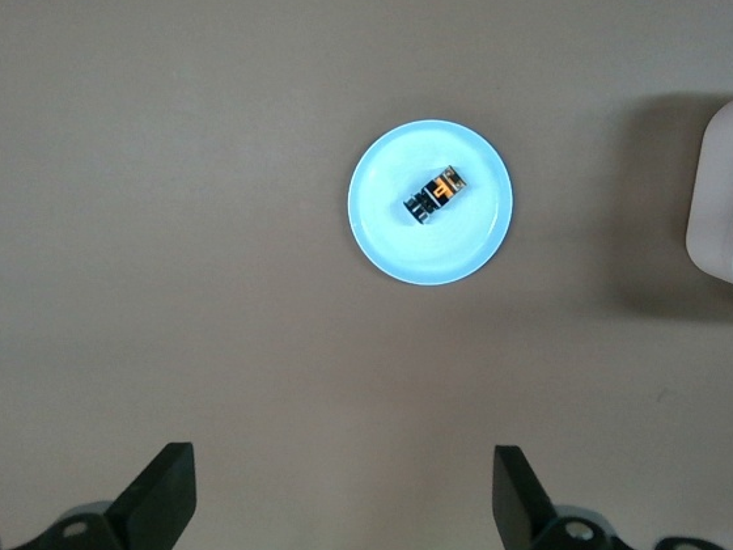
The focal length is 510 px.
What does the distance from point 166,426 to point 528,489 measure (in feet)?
2.104

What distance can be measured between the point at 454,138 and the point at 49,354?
579mm

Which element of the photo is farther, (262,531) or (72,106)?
(262,531)

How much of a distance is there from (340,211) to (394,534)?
43.7 centimetres

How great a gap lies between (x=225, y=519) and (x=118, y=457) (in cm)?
16.7

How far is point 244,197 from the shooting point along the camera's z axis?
0.607m

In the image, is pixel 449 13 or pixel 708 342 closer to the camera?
pixel 449 13

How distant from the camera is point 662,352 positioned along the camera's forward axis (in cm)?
60.7

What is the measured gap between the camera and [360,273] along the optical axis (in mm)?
614

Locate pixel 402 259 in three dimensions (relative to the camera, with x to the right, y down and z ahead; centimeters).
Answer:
(4.3, -1.8, 60.1)

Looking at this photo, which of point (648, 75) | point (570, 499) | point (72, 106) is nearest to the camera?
point (648, 75)

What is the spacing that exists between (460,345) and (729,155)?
1.122 ft

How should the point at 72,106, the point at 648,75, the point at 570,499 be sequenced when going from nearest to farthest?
the point at 648,75 → the point at 72,106 → the point at 570,499

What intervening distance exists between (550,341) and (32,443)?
27.43 inches

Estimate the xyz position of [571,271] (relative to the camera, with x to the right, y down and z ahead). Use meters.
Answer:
(0.244, -0.004, 0.597)

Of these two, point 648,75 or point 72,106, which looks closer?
point 648,75

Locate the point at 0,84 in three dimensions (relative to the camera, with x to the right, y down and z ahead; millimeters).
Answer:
(-429, -223, 601)

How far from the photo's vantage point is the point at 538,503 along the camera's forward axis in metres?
0.115

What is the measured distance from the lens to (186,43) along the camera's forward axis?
0.579 meters

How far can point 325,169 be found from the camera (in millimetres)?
595

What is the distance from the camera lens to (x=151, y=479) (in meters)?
0.126

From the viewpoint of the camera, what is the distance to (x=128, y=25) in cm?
57.9

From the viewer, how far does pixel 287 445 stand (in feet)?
2.171
